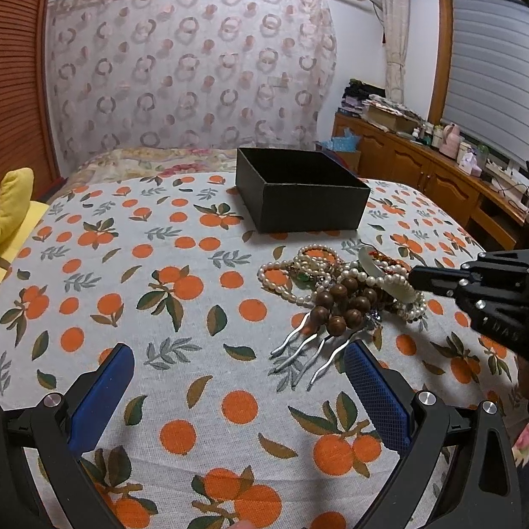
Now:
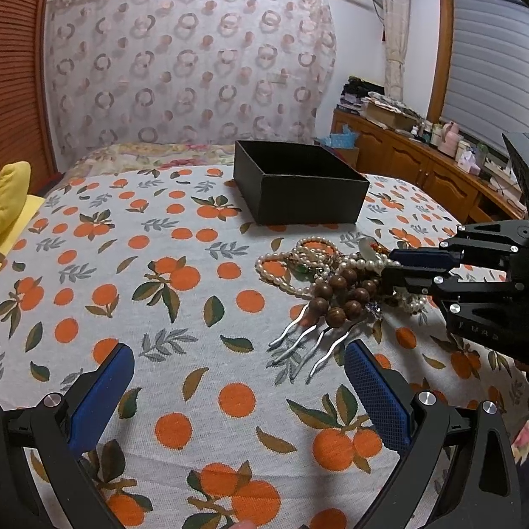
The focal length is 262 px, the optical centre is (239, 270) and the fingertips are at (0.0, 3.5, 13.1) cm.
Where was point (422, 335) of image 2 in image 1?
[422, 341]
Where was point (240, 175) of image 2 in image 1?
[242, 182]
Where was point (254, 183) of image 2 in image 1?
[255, 191]
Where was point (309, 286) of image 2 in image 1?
[311, 294]
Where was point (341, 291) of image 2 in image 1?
[342, 299]
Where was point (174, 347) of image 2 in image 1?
[179, 356]
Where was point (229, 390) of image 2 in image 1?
[232, 397]
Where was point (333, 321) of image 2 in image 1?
[334, 330]
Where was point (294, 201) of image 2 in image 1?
[296, 210]
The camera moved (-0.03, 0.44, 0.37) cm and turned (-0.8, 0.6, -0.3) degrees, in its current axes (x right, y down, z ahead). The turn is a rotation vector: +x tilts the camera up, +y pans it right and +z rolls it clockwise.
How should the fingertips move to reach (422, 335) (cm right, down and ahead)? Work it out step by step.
Same point in image 1: (422, 341)
Lens distortion: too large to triangulate
Estimated depth ≈ 17.5 cm
Right of the camera ≈ 15.3 cm
Down from the camera ≈ 5.4 cm
From the fingertips = (right, down, depth) - fingertips = (15.3, 5.4, 17.5) - (0.0, 3.5, 13.1) = (15.3, 1.9, 4.4) cm
Between the fingers? no
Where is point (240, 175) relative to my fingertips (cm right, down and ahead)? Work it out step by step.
Same point in image 1: (242, 182)
Lens distortion: small
Corrected for the turn = (242, 182) rotated by (0.8, -0.6, 0.3) degrees = (240, 178)
Parallax in y = 178 - 175 = 3 px, too small to triangulate
Estimated depth ≈ 30.5 cm
Right of the camera ≈ 0.2 cm
Down from the camera ≈ -11.7 cm
From the fingertips = (right, down, depth) - fingertips = (0.2, -11.7, 30.5) - (0.0, 3.5, 13.1) = (0.2, -15.2, 17.4) cm
Between the fingers? no
